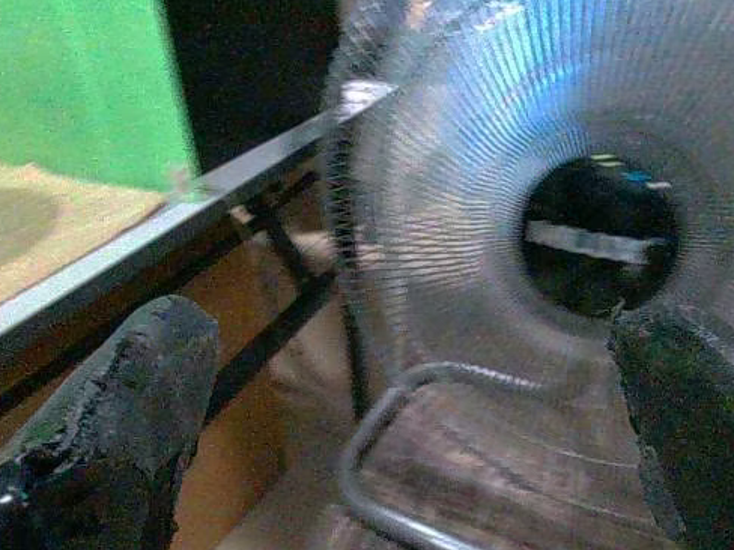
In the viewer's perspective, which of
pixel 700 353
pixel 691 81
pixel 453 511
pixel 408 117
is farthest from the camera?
pixel 453 511

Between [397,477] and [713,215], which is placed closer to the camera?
[713,215]

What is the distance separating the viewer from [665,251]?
31.9 centimetres

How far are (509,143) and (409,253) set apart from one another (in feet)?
0.324

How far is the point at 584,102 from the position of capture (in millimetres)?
324

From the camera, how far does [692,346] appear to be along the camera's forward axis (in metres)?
0.079

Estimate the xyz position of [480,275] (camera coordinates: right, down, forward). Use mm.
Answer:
(74, 1, 396)

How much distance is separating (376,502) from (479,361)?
16.6 centimetres

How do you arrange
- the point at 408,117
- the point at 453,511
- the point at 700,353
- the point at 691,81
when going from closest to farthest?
the point at 700,353, the point at 691,81, the point at 408,117, the point at 453,511

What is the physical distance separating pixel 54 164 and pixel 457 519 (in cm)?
42.7

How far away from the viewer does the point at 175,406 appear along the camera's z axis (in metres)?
0.080

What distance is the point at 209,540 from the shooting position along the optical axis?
85.1 cm

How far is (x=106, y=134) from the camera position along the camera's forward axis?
43.0 cm

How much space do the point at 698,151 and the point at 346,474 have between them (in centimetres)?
37.9

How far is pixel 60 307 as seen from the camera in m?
0.350

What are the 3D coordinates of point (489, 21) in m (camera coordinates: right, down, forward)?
(0.068, -0.139, 0.334)

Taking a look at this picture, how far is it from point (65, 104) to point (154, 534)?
437mm

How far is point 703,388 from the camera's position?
7.5cm

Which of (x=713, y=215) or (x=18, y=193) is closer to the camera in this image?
(x=713, y=215)

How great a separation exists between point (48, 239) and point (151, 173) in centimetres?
8.0

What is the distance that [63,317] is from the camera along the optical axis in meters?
0.355

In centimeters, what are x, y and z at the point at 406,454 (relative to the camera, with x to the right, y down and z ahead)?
(3.6, 15.9, 53.7)
